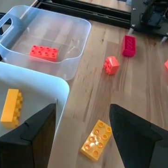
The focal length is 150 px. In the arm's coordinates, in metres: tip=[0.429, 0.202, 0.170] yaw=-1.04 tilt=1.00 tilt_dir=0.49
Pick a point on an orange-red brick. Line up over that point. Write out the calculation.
Orange-red brick: pixel (45, 52)
Spot straight below the gripper: (71, 162)
Error right in the picture ≈ -0.063 m
Error up in the picture ≈ 0.224 m
Picture right, in the arm's axes = (cos(yaw), sin(yaw)) = (cos(-1.04), sin(-1.04)) = (0.506, -0.862)
Picture up, in the arm's axes = (-sin(yaw), cos(yaw)) = (0.862, 0.506)
Move = error right × picture right + error up × picture up = -0.063 × (0.506, -0.862) + 0.224 × (0.862, 0.506) = (0.161, 0.168) m
New position = tip + move = (0.429, 0.202) + (0.161, 0.168) = (0.590, 0.370) m
Distance to move = √(0.161² + 0.168²) = 0.233 m
Lined up before the move (within 0.02 m)? 0.233 ≥ 0.02, so no
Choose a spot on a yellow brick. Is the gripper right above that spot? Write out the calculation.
Yellow brick: pixel (96, 140)
Spot straight below the gripper: (71, 162)
Error right in the picture ≈ 0.042 m
Error up in the picture ≈ 0.030 m
Picture right, in the arm's axes = (cos(yaw), sin(yaw)) = (cos(-1.04), sin(-1.04)) = (0.506, -0.862)
Picture up, in the arm's axes = (-sin(yaw), cos(yaw)) = (0.862, 0.506)
Move = error right × picture right + error up × picture up = 0.042 × (0.506, -0.862) + 0.030 × (0.862, 0.506) = (0.047, -0.021) m
New position = tip + move = (0.429, 0.202) + (0.047, -0.021) = (0.476, 0.181) m
Distance to move = √(0.047² + (-0.021)²) = 0.051 m
Lined up (within 0.02 m)? 0.051 ≥ 0.02, so no
